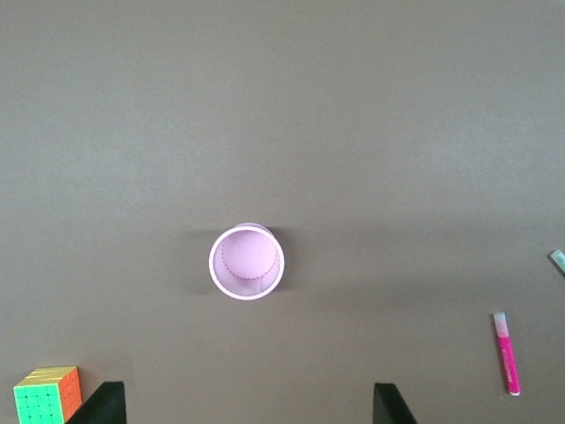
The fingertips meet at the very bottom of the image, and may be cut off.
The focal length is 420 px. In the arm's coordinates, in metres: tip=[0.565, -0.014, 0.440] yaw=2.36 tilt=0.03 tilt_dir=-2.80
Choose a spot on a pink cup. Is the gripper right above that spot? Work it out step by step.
Pink cup: at (247, 262)
Spot straight below the gripper: (265, 277)
Error right in the picture: about -0.025 m
Error up in the picture: about 0.018 m
Picture right, in the arm's axes = (cos(yaw), sin(yaw)) = (cos(2.36), sin(2.36)) = (-0.710, 0.704)
Picture up, in the arm's axes = (-sin(yaw), cos(yaw)) = (-0.704, -0.710)
Move = error right * picture right + error up * picture up = -0.025 * (-0.710, 0.704) + 0.018 * (-0.704, -0.710) = (0.005, -0.030) m
Target = tip + move = (0.565, -0.014) + (0.005, -0.030) = (0.570, -0.044) m
Distance to move = sqrt(0.005^2 + (-0.030)^2) = 0.030 m
Lined up (within 0.02 m)? 0.030 >= 0.02, so no
